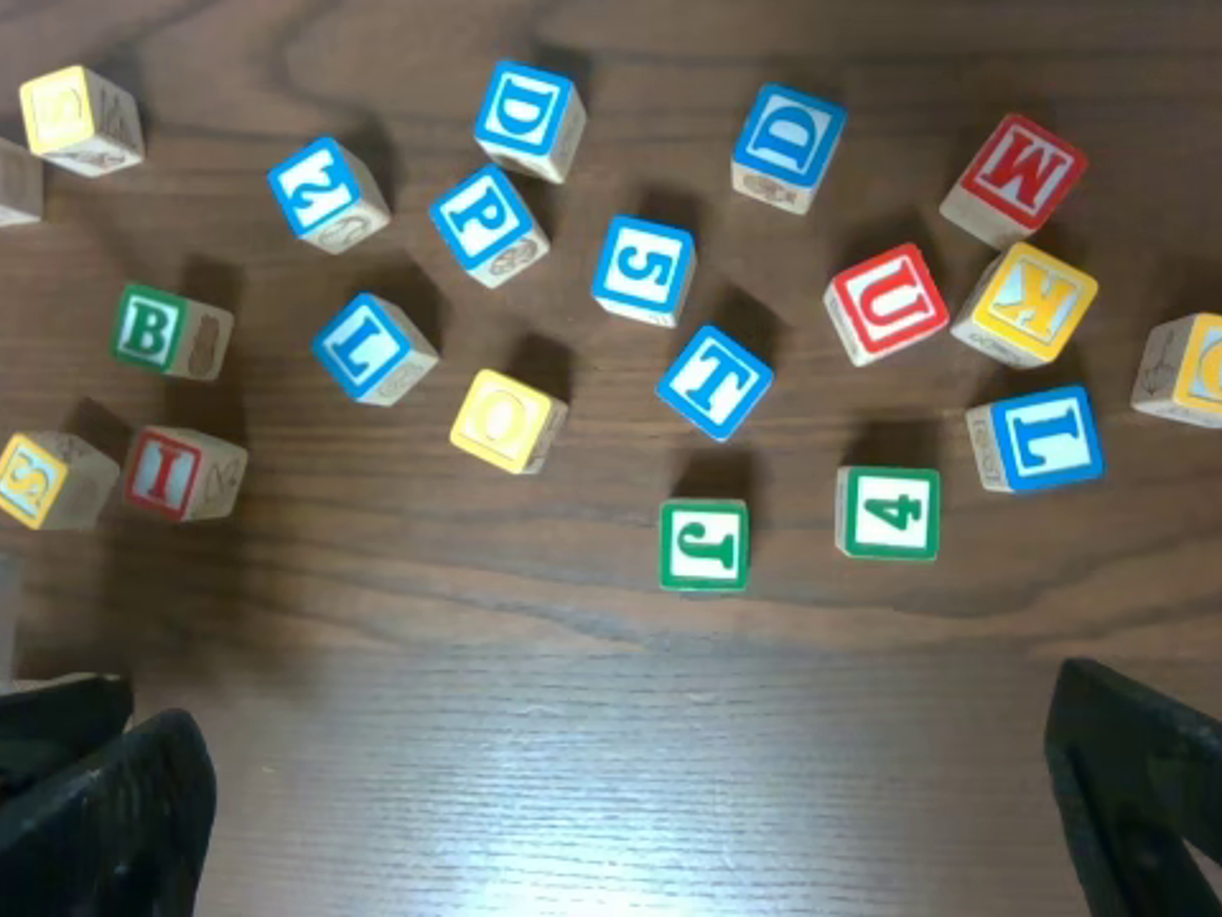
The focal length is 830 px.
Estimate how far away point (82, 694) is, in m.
0.305
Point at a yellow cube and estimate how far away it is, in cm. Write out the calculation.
Location: (1034, 291)
Opposite edges: (981, 282), (1069, 333)
Size in pixels = √((1069 − 981)² + (333 − 282)²) = 102 px
Physical size ≈ 3.3 cm
Distance from the camera = focal length × physical size / size in pixels = 830 × 3.3 / 102 = 26.9 cm
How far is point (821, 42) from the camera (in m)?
0.311
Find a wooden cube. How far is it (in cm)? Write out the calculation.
Location: (52, 485)
Opposite edges: (26, 526), (78, 435)
Size in pixels = √((78 − 26)² + (526 − 435)²) = 105 px
Physical size ≈ 4.1 cm
Distance from the camera = focal length × physical size / size in pixels = 830 × 4.1 / 105 = 32.4 cm
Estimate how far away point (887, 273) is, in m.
0.277
